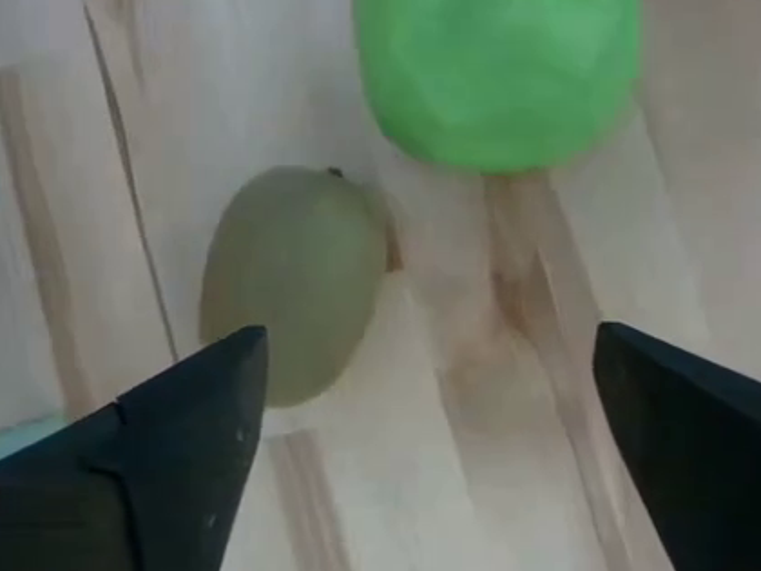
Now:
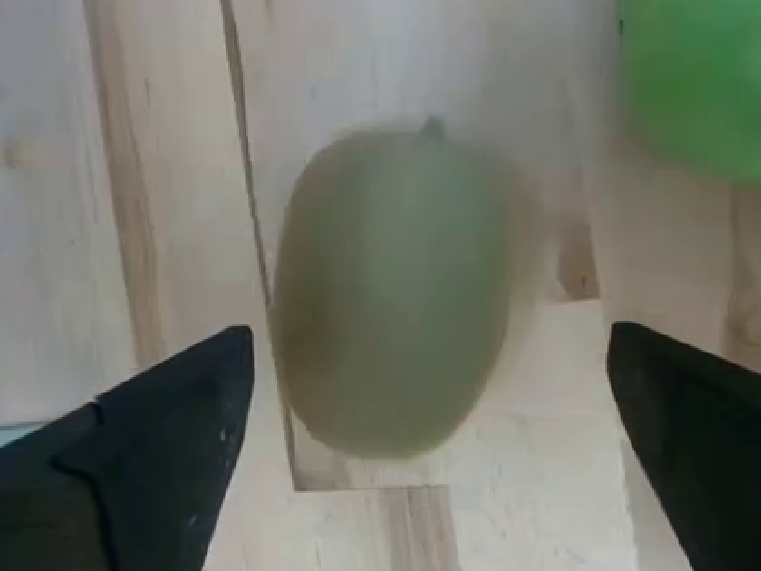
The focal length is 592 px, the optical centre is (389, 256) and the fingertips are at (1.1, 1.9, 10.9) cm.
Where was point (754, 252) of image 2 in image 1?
[502, 223]
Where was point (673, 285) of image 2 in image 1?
[454, 252]
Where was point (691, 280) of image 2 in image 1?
[465, 247]
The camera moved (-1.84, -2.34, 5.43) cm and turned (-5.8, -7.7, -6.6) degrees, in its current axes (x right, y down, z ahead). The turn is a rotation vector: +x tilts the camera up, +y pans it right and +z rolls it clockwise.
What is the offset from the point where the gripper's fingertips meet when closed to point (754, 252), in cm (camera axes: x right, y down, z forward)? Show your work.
Same point in image 1: (502, 223)
Lens distortion: small
Corrected for the turn = (502, 223) rotated by (5.8, 7.7, 6.6) degrees = (595, 179)
Parallax in x = 595 − 754 = -159 px
Pixels from centre = 595 − 389 = 206 px
Depth = (focal length × move right − pixels from centre × move ahead) / parallax = (592 × (-1.84) − 206 × 5.43) / (-159) = (-1089.28 − 1118.58) / (-159) = -2207.86 / (-159) = 13.9 cm
Right of the camera = (x − centre x) × depth / focal length = (754 − 389) × 13.9 / 592 = 8.6 cm
Down from the camera = (y − centre y) × depth / focal length = (252 − 256) × 13.9 / 592 = -0.1 cm
From the fingertips = (right, down, depth) − fingertips = (8.6, -0.1, 13.9) − (1.1, 1.9, 10.9) = (7.5, -2.0, 3.0) cm
Is that point where the fingertips would close? no
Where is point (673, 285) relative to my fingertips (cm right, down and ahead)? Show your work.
Same point in image 1: (454, 252)
Lens distortion: small
Corrected for the turn = (454, 252) rotated by (5.8, 7.7, 6.6) degrees = (540, 203)
Parallax in x = 540 − 673 = -133 px
Pixels from centre = 540 − 389 = 151 px
Depth = (focal length × move right − pixels from centre × move ahead) / parallax = (592 × (-1.84) − 151 × 5.43) / (-133) = (-1089.28 − 819.93) / (-133) = -1909.21 / (-133) = 14.4 cm
Right of the camera = (x − centre x) × depth / focal length = (673 − 389) × 14.4 / 592 = 6.9 cm
Down from the camera = (y − centre y) × depth / focal length = (285 − 256) × 14.4 / 592 = 0.7 cm
From the fingertips = (right, down, depth) − fingertips = (6.9, 0.7, 14.4) − (1.1, 1.9, 10.9) = (5.8, -1.2, 3.5) cm
Is that point where the fingertips would close? no
